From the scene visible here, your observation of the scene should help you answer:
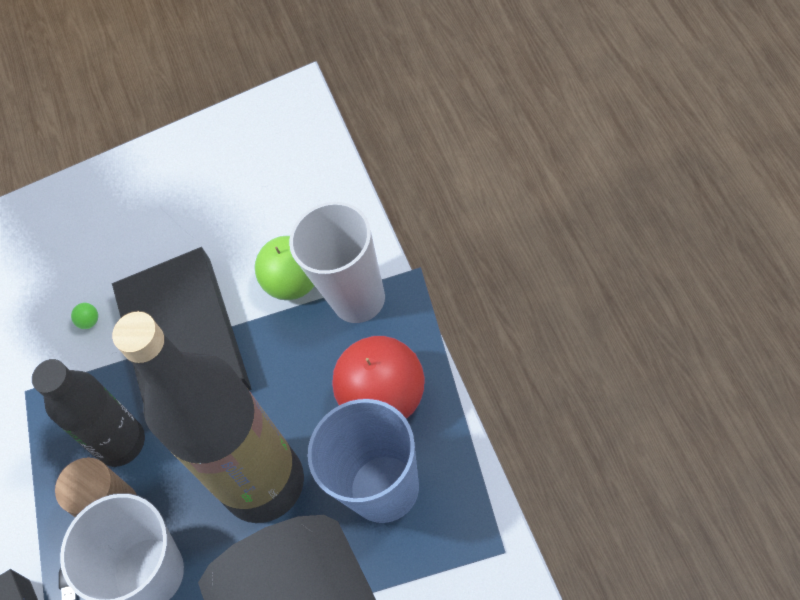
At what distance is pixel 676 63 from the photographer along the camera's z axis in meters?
2.134

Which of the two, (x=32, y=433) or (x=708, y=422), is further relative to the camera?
(x=708, y=422)

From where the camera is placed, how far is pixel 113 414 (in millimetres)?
1045

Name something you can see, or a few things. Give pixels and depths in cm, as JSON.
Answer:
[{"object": "cup", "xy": [121, 552], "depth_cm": 105.2}]

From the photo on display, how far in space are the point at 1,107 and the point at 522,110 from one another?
3.395ft

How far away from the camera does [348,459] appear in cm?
103.0

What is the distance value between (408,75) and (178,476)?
4.274 ft

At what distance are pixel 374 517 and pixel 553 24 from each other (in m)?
1.435

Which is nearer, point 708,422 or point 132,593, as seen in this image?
point 132,593

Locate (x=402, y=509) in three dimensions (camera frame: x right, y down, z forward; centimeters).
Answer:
(0.2, 17.5, 100.9)

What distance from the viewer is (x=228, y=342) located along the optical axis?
3.638 feet

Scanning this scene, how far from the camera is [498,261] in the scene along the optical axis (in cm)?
201.6

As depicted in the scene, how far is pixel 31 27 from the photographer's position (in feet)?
8.127

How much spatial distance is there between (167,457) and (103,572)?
0.118 metres

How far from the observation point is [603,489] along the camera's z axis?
180.1 centimetres

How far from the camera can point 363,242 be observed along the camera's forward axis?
108.5 centimetres

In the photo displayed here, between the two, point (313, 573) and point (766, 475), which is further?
point (766, 475)

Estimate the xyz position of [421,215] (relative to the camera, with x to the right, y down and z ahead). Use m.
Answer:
(0.037, -0.146, 2.086)
